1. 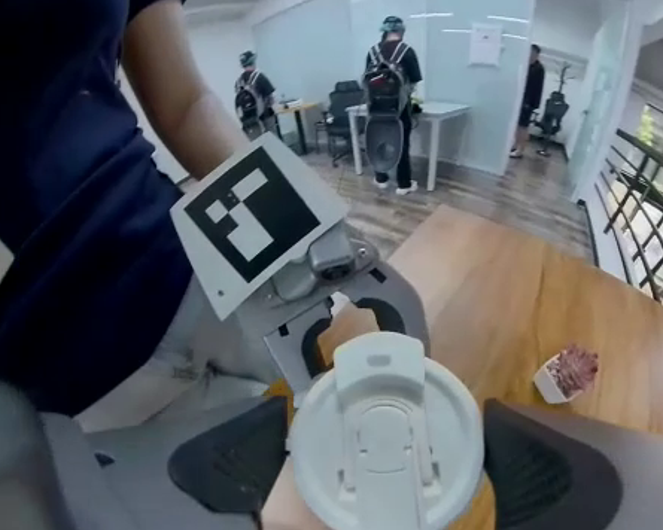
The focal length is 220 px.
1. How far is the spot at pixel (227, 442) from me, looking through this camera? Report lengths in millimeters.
~52 mm
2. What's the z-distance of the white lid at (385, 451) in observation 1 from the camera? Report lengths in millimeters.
~59 mm
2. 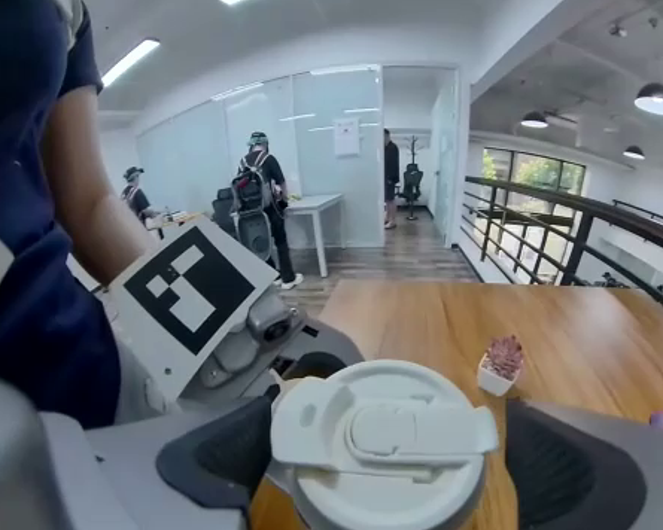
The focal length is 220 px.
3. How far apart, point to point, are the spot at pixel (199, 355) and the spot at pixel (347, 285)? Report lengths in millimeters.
~457 mm
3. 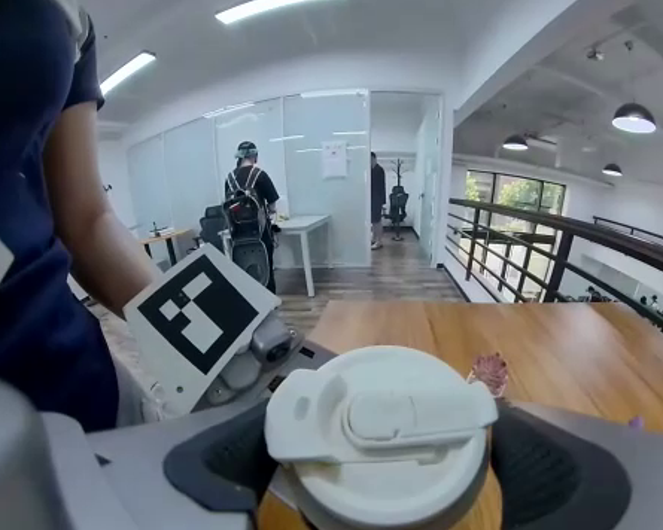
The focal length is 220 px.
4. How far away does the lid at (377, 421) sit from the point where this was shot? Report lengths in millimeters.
~62 mm
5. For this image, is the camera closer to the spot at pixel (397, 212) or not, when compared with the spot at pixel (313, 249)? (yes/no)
no
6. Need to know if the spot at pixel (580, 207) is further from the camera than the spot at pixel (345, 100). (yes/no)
yes
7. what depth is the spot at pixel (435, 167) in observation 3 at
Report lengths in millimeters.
~2558 mm
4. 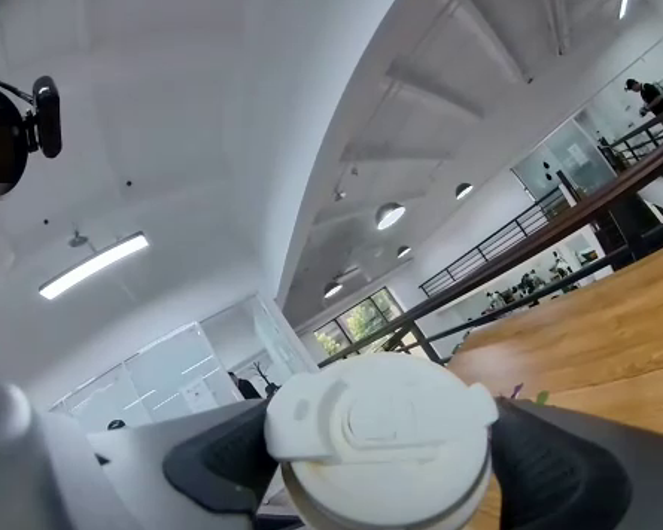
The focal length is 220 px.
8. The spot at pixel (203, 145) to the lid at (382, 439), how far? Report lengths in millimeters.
~2814 mm
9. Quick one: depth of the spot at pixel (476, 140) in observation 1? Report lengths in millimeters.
~2073 mm
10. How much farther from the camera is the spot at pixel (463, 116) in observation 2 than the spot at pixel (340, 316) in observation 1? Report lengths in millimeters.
1743 mm
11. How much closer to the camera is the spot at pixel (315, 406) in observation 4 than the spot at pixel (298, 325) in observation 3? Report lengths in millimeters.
1856 mm
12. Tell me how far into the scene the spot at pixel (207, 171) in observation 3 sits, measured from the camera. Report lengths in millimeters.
~2988 mm
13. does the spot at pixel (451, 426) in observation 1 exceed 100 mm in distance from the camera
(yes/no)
no
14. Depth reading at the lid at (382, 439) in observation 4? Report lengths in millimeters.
~56 mm
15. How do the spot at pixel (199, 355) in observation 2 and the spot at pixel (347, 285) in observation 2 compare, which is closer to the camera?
the spot at pixel (199, 355) in observation 2
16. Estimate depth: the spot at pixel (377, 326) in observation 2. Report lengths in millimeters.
~404 mm
